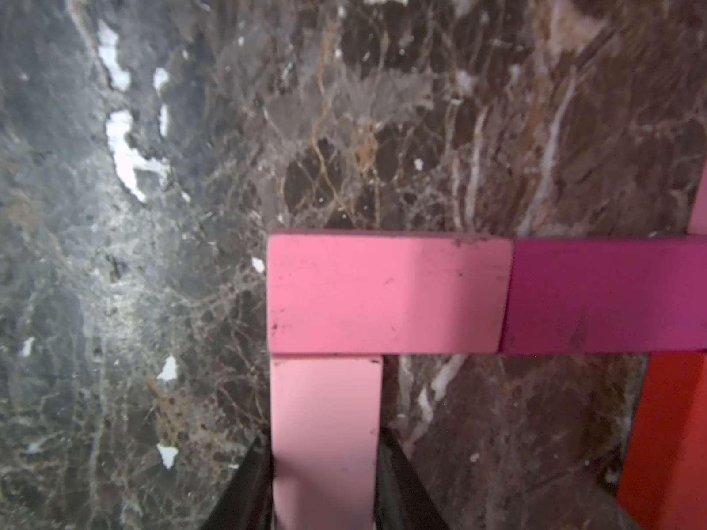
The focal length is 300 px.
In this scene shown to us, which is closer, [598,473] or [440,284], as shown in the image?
[440,284]

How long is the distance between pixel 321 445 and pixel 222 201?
0.068 meters

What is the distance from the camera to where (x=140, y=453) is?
87mm

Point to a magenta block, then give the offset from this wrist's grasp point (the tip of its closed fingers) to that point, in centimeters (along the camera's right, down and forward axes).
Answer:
[617, 297], offset (7.8, -4.5, -0.8)

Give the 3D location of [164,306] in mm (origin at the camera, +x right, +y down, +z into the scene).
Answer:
(-55, 11, 81)

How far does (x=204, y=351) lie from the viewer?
0.279 feet

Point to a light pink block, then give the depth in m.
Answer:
(326,427), 0.080 m

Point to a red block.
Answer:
(690, 436)

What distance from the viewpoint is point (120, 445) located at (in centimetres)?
8.6

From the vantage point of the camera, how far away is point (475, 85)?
3.32 inches

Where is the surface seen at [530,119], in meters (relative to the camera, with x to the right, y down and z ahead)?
(0.048, -0.037, 0.088)

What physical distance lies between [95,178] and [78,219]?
0.46 inches

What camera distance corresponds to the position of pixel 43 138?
0.225ft

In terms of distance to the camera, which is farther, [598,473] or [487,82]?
[598,473]

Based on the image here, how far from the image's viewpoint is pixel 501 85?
0.281 ft

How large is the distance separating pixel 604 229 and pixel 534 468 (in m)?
0.079

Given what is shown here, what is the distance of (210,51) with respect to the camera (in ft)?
0.236

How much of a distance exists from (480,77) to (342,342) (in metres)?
0.075

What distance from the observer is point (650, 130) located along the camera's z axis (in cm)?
9.5
